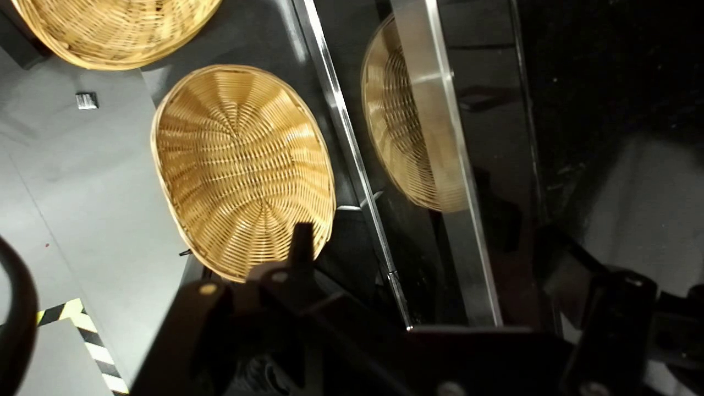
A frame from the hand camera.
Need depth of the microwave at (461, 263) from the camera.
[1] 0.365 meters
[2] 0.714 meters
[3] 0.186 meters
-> [3] 0.186 meters
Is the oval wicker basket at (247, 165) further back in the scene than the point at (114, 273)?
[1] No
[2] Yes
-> [1] No
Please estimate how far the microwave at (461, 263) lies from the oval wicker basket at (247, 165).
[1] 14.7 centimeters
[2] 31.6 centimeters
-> [2] 31.6 centimeters
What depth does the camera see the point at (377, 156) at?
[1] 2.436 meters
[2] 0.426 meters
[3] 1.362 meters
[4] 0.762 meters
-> [2] 0.426 meters
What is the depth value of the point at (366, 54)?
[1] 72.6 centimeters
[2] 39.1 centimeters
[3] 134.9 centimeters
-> [2] 39.1 centimeters
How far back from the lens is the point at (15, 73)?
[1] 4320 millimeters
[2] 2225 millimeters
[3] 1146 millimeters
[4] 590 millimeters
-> [3] 1146 millimeters
